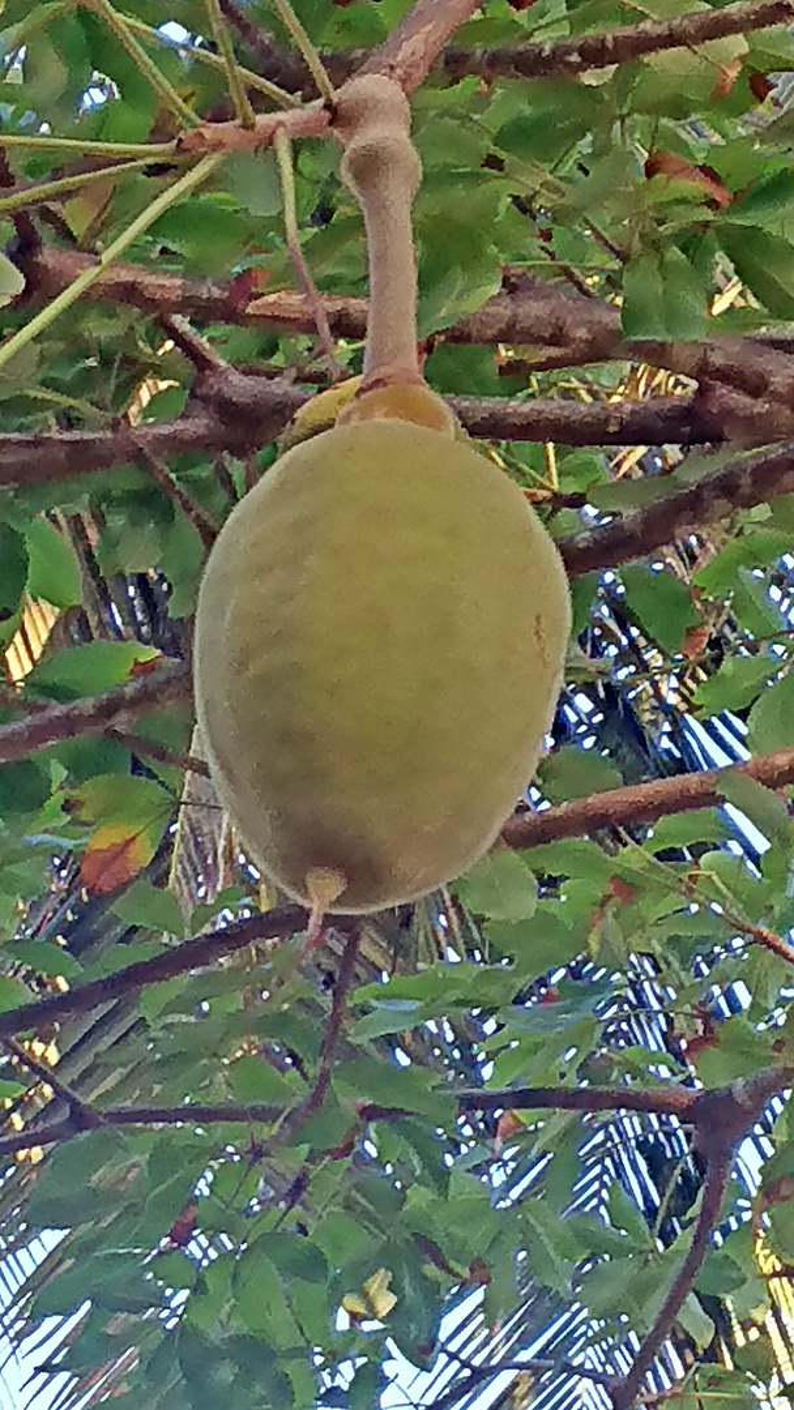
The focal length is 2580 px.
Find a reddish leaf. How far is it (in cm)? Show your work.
Position in the image: (688, 175)
Edge pixels: (648, 157), (733, 197)
Apparent size = √((733 − 648)² + (197 − 157)²) = 94 px
True size ≈ 3.6 cm
Distance from the camera = focal length × true size / apparent size = 2580 × 3.6 / 94 = 98.8 cm
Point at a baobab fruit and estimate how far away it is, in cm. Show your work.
Position in the image: (376, 659)
Edge pixels: (348, 910), (427, 393)
Apparent size = √((427 − 348)² + (910 − 393)²) = 523 px
True size ≈ 13.2 cm
Distance from the camera = focal length × true size / apparent size = 2580 × 13.2 / 523 = 65.1 cm
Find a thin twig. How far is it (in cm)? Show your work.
Position in the image: (299, 253)
Edge pixels: (277, 133), (333, 377)
Apparent size = √((333 − 277)² + (377 − 133)²) = 250 px
True size ≈ 6.9 cm
Distance from the camera = focal length × true size / apparent size = 2580 × 6.9 / 250 = 71.2 cm
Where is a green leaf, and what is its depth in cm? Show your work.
Position in the image: (86, 669)
Edge pixels: (25, 686), (156, 650)
Apparent size = √((156 − 25)² + (686 − 650)²) = 136 px
True size ≈ 5.9 cm
Distance from the camera = focal length × true size / apparent size = 2580 × 5.9 / 136 = 111.9 cm
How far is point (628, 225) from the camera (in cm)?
99.7
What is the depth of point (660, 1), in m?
0.988
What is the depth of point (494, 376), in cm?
114.8
